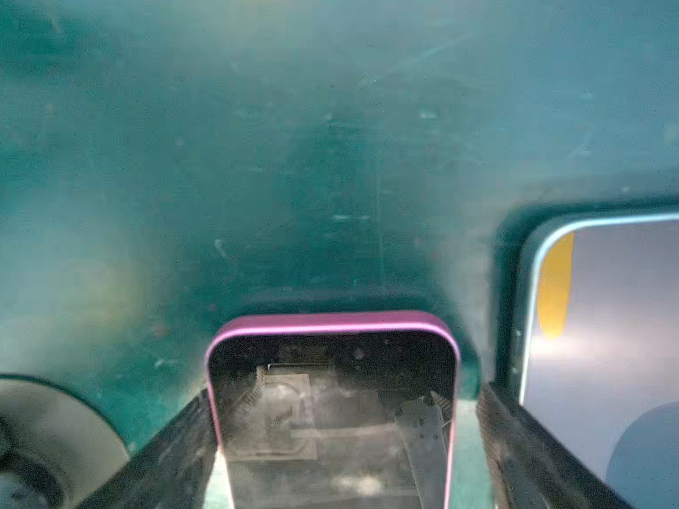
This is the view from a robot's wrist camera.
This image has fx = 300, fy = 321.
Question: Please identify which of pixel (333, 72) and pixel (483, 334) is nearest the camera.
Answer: pixel (333, 72)

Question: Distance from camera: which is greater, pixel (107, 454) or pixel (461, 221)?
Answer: pixel (107, 454)

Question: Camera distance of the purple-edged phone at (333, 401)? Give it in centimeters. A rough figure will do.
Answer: around 9 cm

